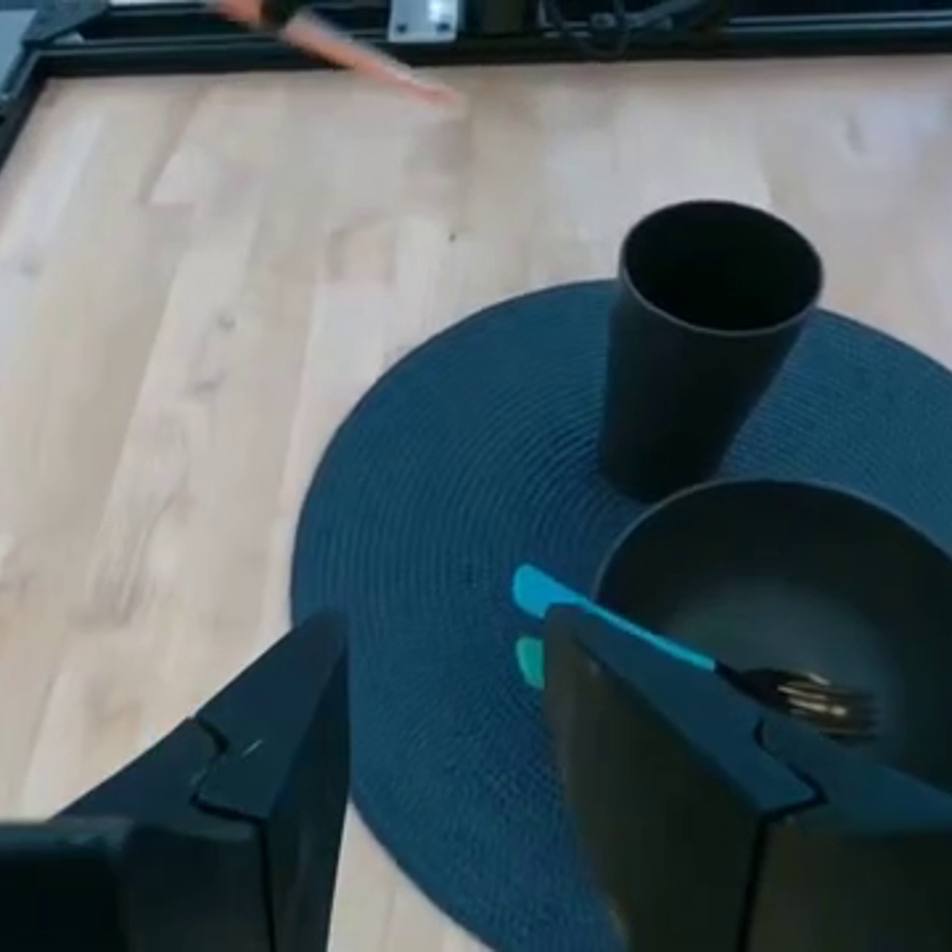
the cup seen at <720, 268> len - 13.8 cm
